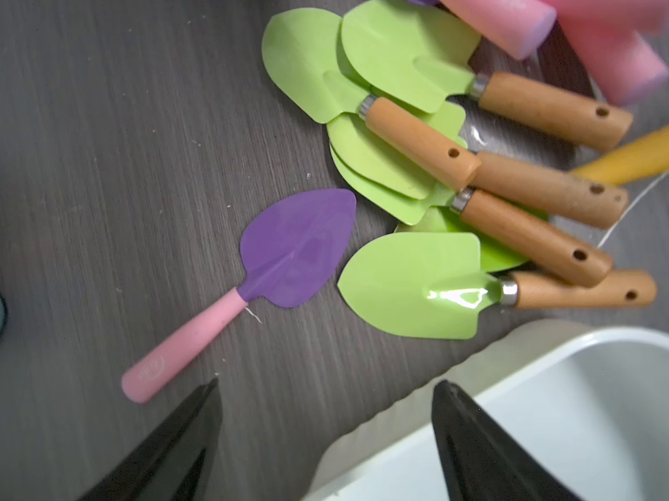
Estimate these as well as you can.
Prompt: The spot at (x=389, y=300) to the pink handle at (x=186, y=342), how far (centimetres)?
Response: 15.2 cm

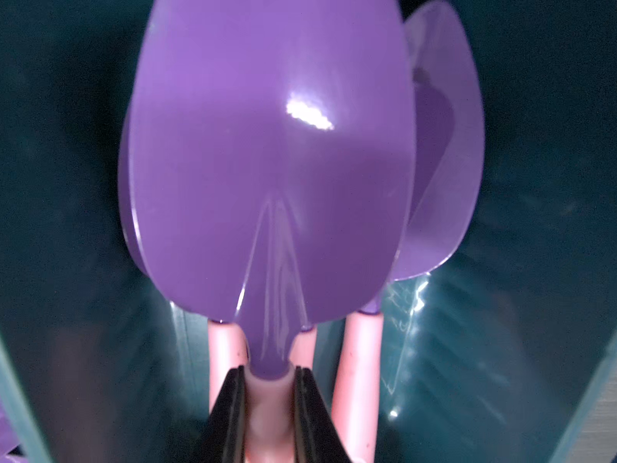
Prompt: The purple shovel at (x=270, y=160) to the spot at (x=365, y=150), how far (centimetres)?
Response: 2.4 cm

